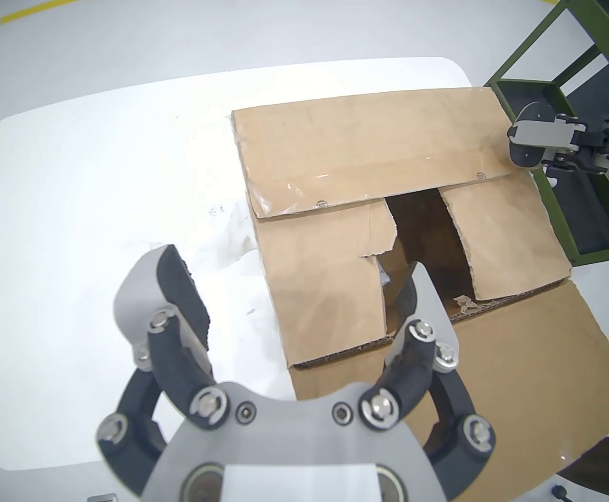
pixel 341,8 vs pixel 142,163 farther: pixel 341,8
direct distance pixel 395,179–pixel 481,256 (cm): 10.5
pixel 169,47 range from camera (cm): 102.3
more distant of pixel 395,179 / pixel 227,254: pixel 227,254
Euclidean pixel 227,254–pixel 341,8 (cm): 184.2
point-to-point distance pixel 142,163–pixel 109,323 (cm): 25.5
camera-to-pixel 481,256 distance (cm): 20.0
